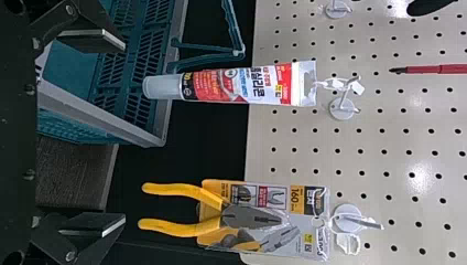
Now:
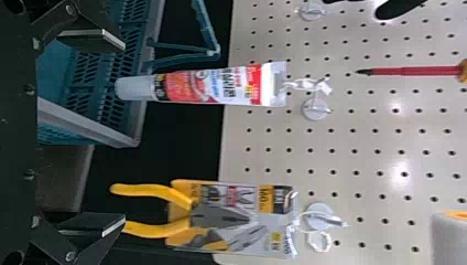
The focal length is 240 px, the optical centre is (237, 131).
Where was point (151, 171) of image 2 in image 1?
[175, 171]
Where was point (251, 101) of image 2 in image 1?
[281, 100]
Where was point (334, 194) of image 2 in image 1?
[363, 196]
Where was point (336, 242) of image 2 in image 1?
[366, 244]
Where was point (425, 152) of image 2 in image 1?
[461, 154]
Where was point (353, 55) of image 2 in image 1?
[381, 53]
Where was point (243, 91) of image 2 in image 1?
[274, 90]
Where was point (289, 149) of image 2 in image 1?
[315, 149]
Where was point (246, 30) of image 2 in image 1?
[269, 29]
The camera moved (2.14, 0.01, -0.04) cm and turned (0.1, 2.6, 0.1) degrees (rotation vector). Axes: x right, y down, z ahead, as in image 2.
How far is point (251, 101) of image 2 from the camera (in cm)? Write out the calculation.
Match in image 1: (281, 100)
Lens distortion: small
Without the rotation = (281, 100) rotated by (-0.1, -2.6, -0.1) degrees = (270, 101)
Parallax in x = 270 - 251 = 19 px
Pixels from centre = 270 - 237 = 33 px
Depth = (focal length · move right - pixels from centre · move ahead) / parallax = (240 · 2.14 - 33 · (-0.04)) / 19 = (513.6 - (-1.32)) / 19 = 514.92 / 19 = 27.1 cm
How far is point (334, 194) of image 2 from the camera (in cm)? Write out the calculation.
Match in image 1: (363, 196)
Lens distortion: small
Without the rotation = (363, 196) rotated by (-0.1, -2.6, -0.1) degrees = (350, 195)
Parallax in x = 350 - 334 = 16 px
Pixels from centre = 350 - 237 = 113 px
Depth = (focal length · move right - pixels from centre · move ahead) / parallax = (240 · 2.14 - 113 · (-0.04)) / 16 = (513.6 - (-4.52)) / 16 = 518.12 / 16 = 32.4 cm
